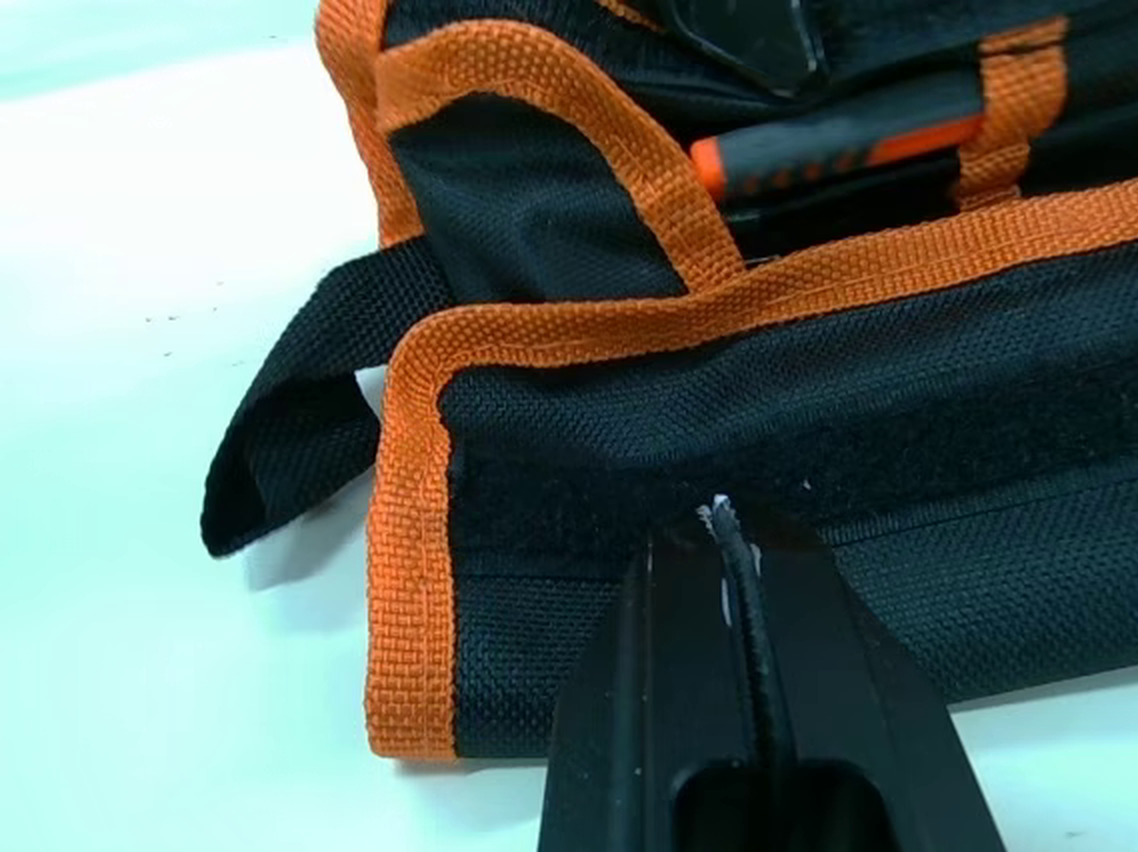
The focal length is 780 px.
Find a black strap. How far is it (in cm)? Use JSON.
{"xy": [301, 439], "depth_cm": 10.7}
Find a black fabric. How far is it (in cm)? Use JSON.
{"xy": [523, 201], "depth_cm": 10.4}
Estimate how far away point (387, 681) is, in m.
0.09
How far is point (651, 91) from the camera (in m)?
0.10
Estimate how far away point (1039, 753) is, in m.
0.09
